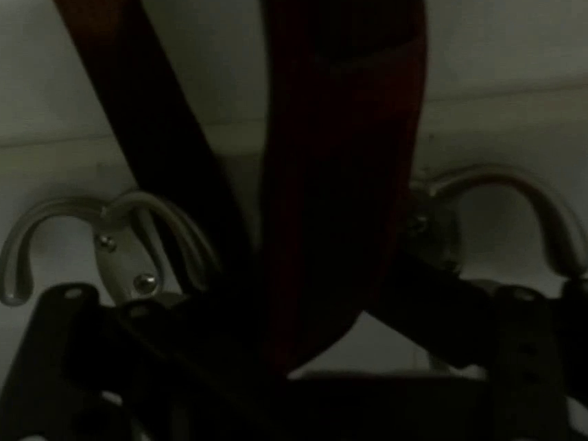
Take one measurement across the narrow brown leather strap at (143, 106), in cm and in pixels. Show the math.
Real span ~ 2.2 cm
Opposite edges: (111, 123), (180, 89)
Apparent span = sqrt((180 - 111)**2 + (123 - 89)**2) = 77 px
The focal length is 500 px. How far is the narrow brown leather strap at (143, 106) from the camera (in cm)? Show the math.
Distance = focal length * real span / apparent span = 500 * 2.2 / 77 = 14.3 cm
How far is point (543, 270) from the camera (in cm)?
15.3
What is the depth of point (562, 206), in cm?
12.7
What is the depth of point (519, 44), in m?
0.139
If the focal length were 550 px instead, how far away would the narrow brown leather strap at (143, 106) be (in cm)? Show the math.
Distance = focal length * real span / apparent span = 550 * 2.2 / 77 = 15.7 cm
